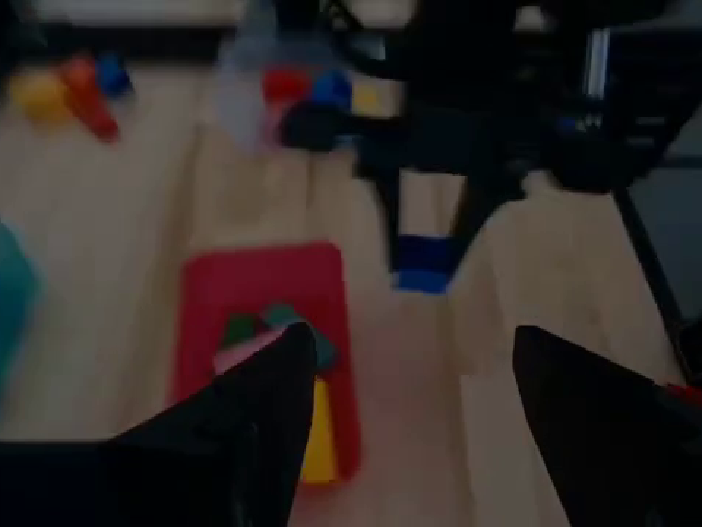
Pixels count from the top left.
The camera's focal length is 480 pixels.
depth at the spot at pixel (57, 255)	0.470 meters
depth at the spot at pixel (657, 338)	0.404 meters
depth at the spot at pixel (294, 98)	0.550 meters
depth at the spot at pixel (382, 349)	0.406 meters
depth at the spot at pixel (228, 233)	0.481 meters
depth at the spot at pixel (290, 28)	0.597 meters
